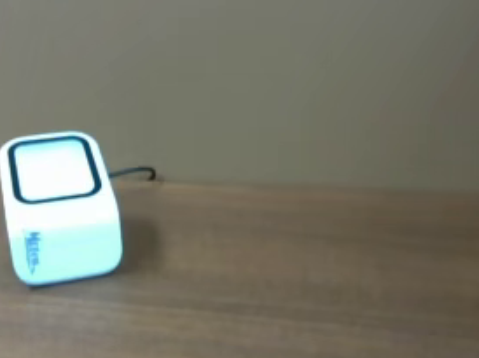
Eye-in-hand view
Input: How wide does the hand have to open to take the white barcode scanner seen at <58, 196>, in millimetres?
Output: Probably around 86 millimetres.
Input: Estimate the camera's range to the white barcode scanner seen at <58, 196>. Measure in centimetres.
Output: About 46.1 centimetres from the camera.
